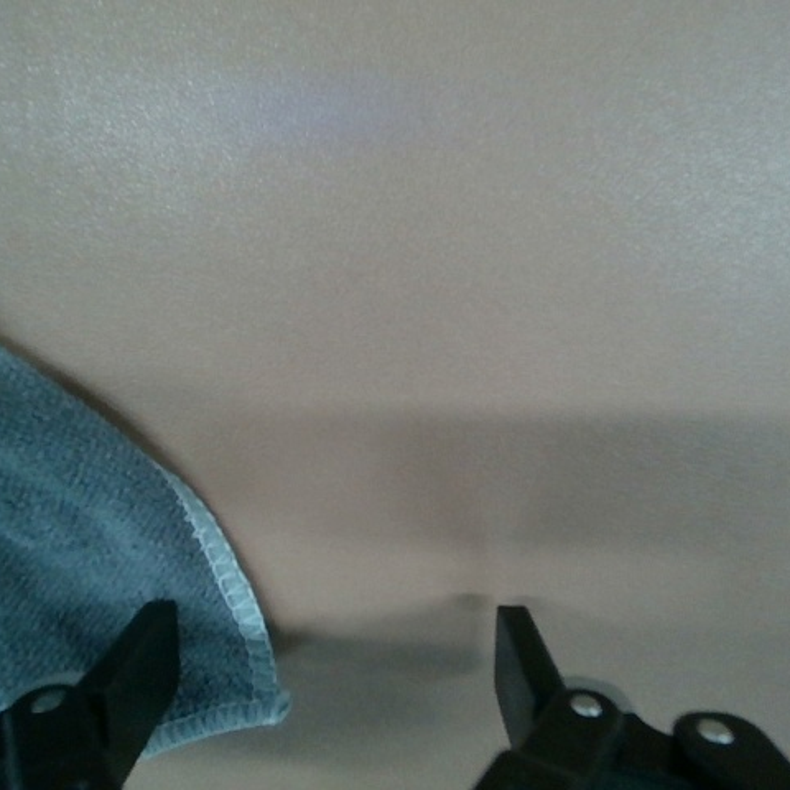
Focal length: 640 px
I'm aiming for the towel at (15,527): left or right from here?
left
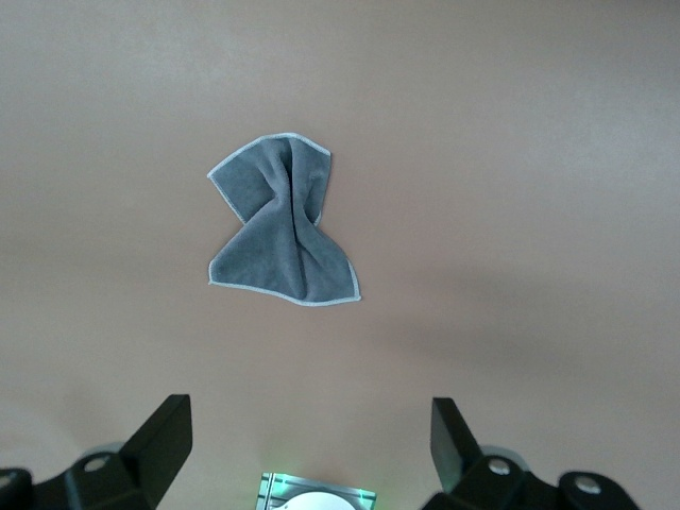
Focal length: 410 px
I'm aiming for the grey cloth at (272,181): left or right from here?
left
